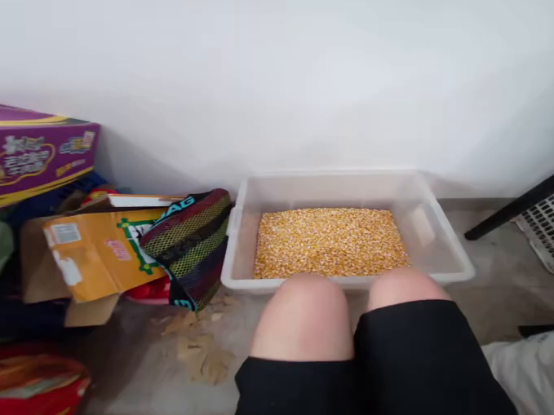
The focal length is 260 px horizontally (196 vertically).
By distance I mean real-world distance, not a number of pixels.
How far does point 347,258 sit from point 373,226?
7.59 inches

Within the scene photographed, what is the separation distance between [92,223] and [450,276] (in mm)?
718

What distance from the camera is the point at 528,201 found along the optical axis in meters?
0.589

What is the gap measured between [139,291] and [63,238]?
194mm

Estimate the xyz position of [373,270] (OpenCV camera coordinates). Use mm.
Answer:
(270, 229, 715)

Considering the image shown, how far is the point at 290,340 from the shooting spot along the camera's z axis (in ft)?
1.155

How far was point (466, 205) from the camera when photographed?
0.910 m

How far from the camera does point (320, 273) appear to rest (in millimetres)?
707

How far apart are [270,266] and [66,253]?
0.444 metres

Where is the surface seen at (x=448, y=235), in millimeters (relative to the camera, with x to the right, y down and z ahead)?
(383, 84, 544)

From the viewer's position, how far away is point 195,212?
679 millimetres

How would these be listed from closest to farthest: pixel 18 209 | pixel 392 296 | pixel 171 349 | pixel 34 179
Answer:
pixel 392 296, pixel 34 179, pixel 18 209, pixel 171 349

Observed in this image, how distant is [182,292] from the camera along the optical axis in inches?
24.03

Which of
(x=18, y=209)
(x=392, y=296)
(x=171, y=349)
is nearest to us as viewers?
(x=392, y=296)

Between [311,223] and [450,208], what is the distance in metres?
0.590

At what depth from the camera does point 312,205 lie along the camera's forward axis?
88.3 centimetres

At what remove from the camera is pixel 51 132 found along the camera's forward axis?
451 millimetres

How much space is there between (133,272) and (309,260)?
0.406 metres

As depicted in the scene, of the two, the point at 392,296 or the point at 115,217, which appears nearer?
the point at 392,296

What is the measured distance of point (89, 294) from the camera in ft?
1.683

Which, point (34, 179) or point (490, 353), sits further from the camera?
point (490, 353)

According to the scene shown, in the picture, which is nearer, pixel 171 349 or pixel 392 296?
pixel 392 296

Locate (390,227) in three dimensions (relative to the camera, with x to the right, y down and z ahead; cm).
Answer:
(38.4, 8.9, 84.0)
